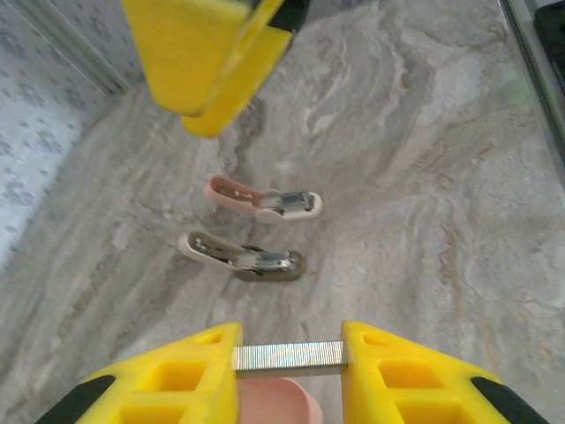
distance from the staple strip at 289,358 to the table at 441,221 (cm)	24.4
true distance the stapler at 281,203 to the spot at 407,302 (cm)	14.8
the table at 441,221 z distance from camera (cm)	28.5
